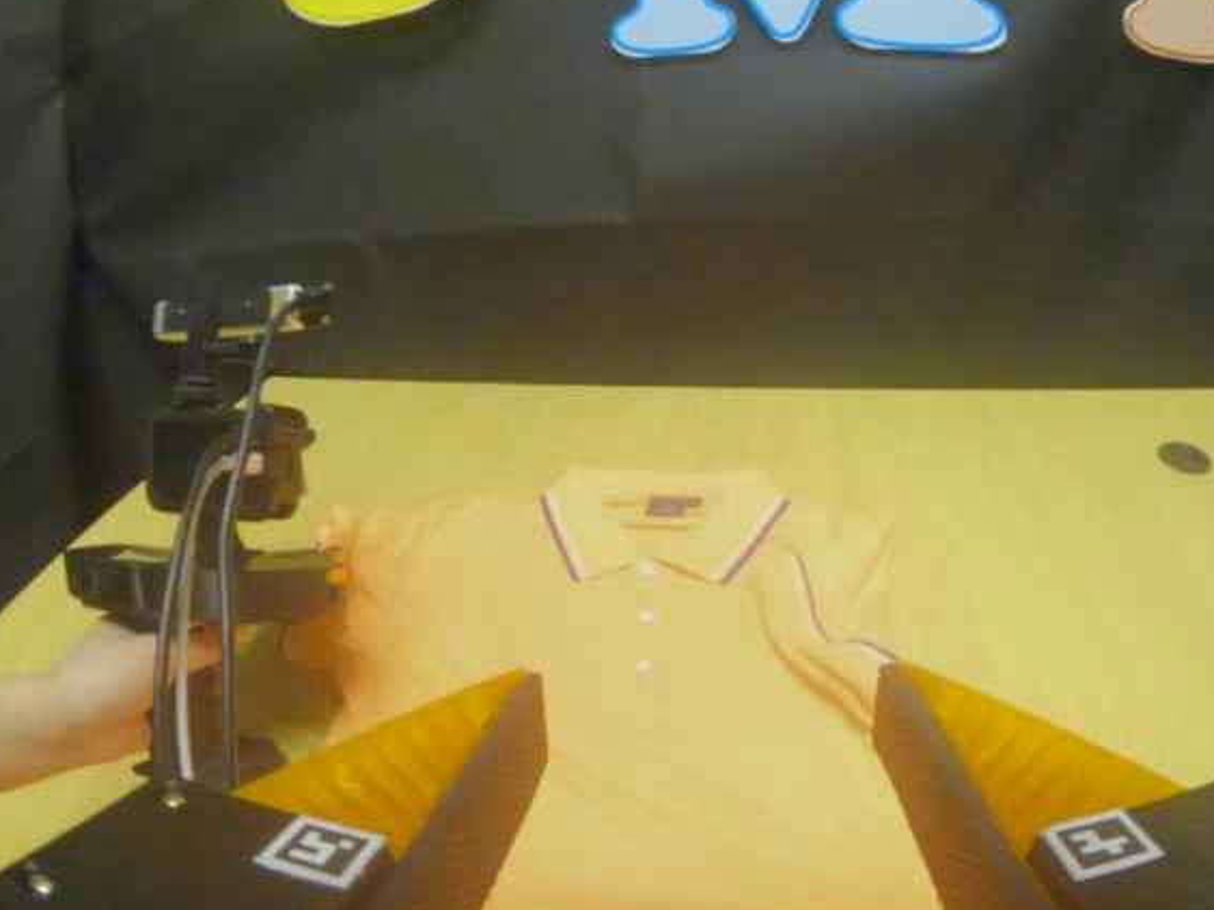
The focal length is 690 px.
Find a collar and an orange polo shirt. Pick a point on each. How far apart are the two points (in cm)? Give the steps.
Collar: pixel (594, 542), depth ~ 43.6 cm
Orange polo shirt: pixel (710, 574), depth ~ 41.1 cm
Gap across the image ~ 7.7 cm
Depth gap = 43.6 - 41.1 = 2.5 cm
Straight-line distance = sqrt(gap across the image**2 + depth gap**2) = sqrt(7.7**2 + 2.5**2) = 8.1 cm
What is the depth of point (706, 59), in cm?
55.5
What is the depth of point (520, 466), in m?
0.533
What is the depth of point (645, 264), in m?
0.630
